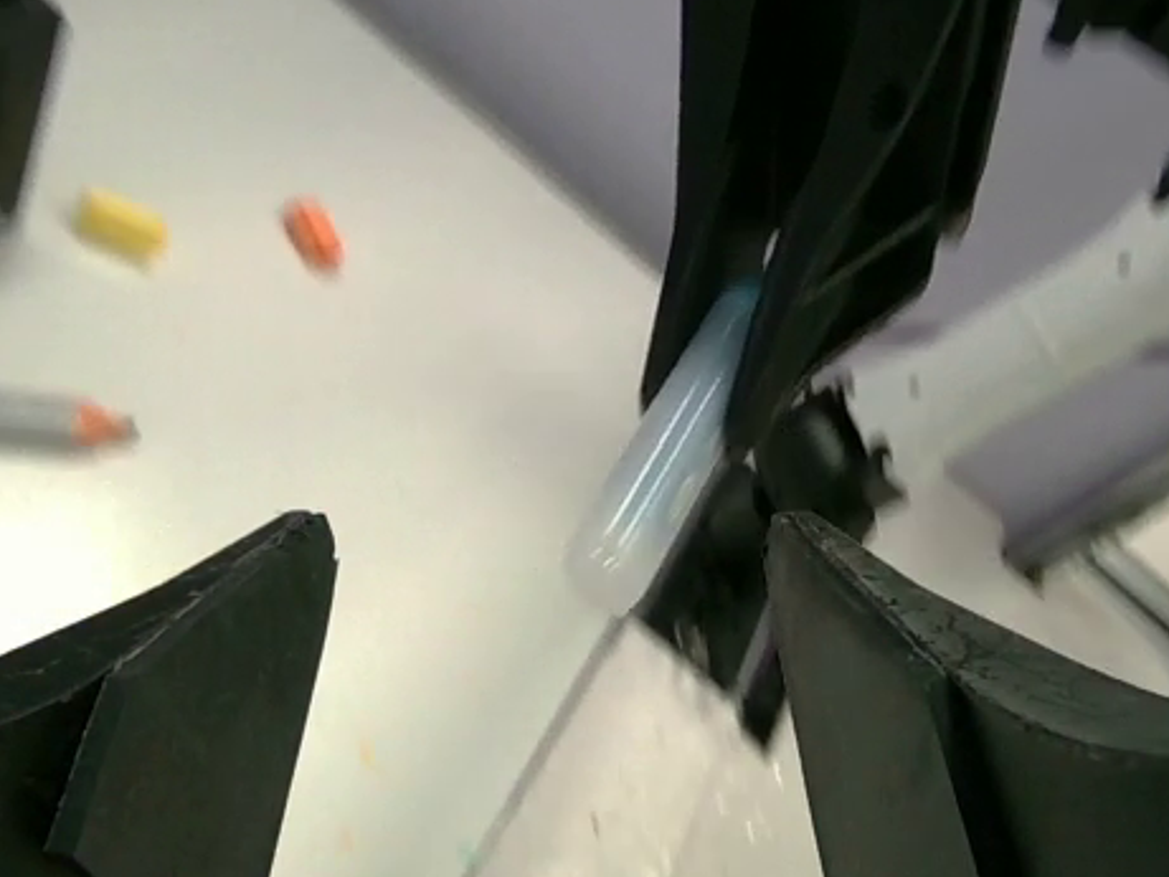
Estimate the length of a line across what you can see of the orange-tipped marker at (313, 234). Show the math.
Real size ≈ 4.7 cm
Edges: (297, 202), (331, 270)
Apparent size = √((331 - 297)² + (270 - 202)²) = 76 px
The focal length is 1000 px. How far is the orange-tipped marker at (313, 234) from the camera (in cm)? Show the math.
Distance = focal length × real size / apparent size = 1000 × 4.7 / 76 = 61.8 cm
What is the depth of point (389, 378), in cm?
59.2
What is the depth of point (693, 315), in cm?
22.4
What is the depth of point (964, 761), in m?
0.072
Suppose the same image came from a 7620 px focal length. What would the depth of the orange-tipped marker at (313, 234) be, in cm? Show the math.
Distance = focal length × real size / apparent size = 7620 × 4.7 / 76 = 471.2 cm
